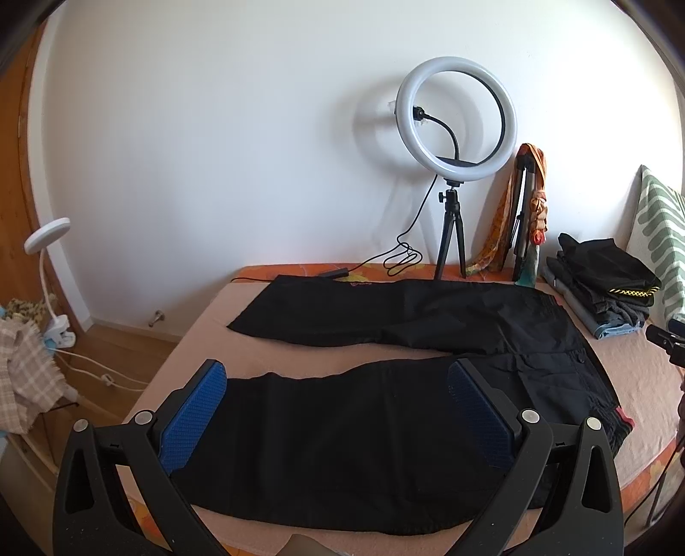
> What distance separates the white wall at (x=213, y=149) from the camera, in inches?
That's 22.2 inches.
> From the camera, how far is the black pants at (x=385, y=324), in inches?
Around 16.8 inches.
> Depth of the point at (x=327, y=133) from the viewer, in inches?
Looks like 20.5 inches.
